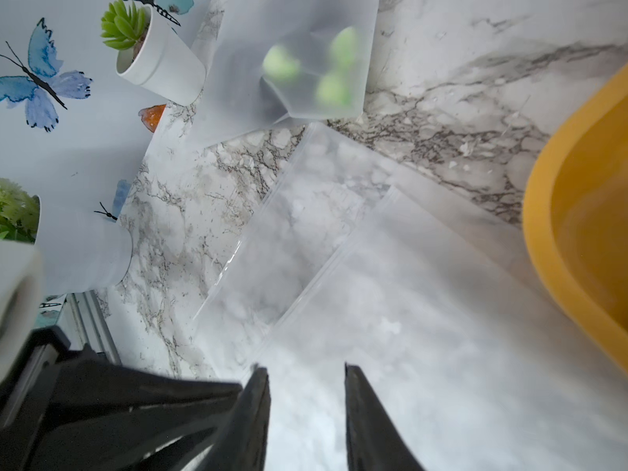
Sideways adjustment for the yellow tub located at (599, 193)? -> 156 millimeters to the right.
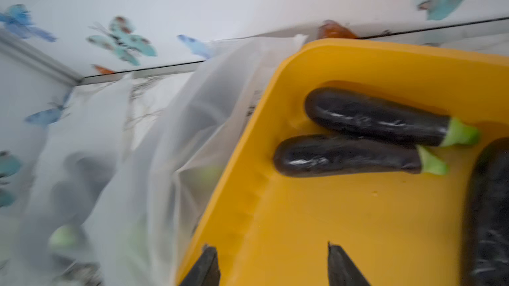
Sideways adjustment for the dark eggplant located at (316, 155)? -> 48 millimeters to the right.
